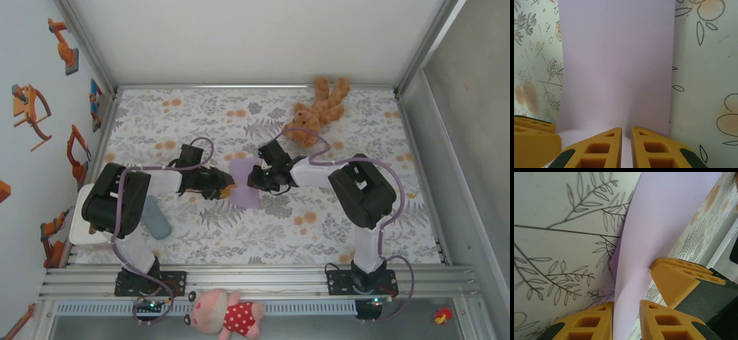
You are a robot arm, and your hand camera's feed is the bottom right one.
Operator: Determine the lateral and vertical displacement of the end effector required to align it with the paper seen at <671, 214> in the gripper's frame. In cm, please.
Robot: right by 3.7 centimeters; up by 5.4 centimeters
Operator: Along the approach direction, how far is the paper seen at <671, 214> past the fingertips (cm)?
Robot: 4.9 centimeters
